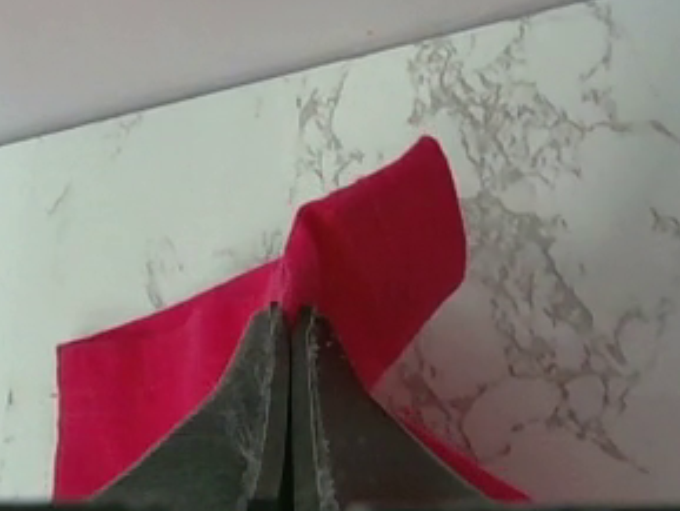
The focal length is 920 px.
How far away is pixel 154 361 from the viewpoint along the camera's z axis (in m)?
0.267

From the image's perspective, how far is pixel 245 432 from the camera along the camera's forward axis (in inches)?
3.83

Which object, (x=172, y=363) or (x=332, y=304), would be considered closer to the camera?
(x=332, y=304)

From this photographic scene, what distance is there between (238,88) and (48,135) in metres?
0.084

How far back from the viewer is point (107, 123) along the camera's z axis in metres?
0.304

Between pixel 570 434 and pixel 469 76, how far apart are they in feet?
0.306

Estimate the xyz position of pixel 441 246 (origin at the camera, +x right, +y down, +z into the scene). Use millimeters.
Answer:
(20, -2, 186)

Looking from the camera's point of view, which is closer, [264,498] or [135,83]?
[264,498]

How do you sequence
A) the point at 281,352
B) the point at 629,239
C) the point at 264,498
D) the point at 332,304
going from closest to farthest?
1. the point at 264,498
2. the point at 281,352
3. the point at 332,304
4. the point at 629,239

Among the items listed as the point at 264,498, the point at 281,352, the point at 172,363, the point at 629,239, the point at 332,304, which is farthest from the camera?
the point at 172,363

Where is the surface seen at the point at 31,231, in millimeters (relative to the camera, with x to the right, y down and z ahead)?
(-105, -8, 311)

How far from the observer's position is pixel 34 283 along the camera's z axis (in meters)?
0.304

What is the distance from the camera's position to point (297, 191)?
0.845 feet

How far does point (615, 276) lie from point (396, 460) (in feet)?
0.427

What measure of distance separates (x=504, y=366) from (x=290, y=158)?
8.7 cm

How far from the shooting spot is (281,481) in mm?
85

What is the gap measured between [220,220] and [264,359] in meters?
0.150

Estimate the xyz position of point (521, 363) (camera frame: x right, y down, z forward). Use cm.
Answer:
(4.1, 2.5, 21.4)

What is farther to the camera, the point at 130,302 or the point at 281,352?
the point at 130,302

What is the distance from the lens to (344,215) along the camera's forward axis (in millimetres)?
164

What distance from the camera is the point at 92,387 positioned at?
0.274m

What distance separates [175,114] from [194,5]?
0.192 ft

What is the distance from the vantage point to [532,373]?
0.212m
